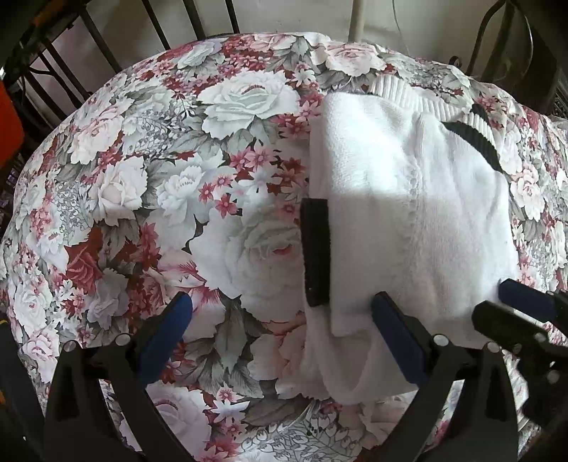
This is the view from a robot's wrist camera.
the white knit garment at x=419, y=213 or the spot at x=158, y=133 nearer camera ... The white knit garment at x=419, y=213.
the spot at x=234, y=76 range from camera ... 19 centimetres.
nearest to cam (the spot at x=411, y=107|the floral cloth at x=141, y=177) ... The spot at x=411, y=107.
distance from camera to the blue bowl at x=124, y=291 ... Can't see any blue bowl.
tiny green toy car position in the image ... No tiny green toy car in view.
